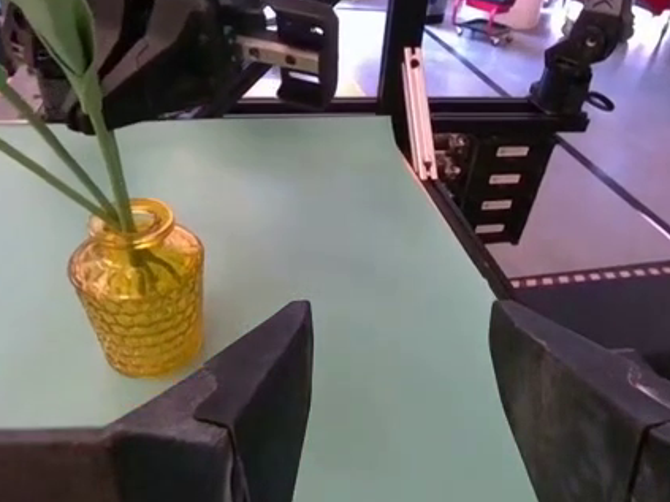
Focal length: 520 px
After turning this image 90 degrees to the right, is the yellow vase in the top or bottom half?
top
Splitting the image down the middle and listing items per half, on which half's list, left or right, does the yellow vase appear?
left
